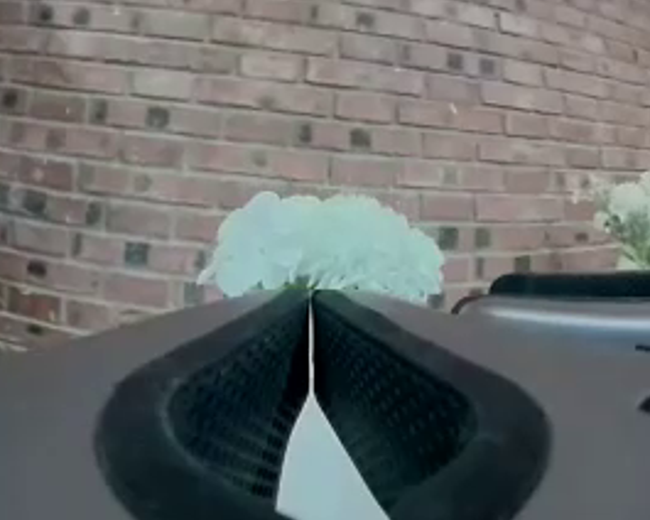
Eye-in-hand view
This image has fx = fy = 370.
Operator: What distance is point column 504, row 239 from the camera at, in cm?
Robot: 72.1 cm
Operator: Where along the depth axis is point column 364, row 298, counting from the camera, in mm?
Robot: 112 mm
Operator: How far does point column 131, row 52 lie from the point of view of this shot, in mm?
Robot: 514 mm
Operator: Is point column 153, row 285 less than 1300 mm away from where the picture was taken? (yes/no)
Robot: yes
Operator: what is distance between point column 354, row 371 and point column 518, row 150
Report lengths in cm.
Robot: 75.3 cm
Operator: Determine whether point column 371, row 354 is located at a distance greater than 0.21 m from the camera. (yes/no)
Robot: no
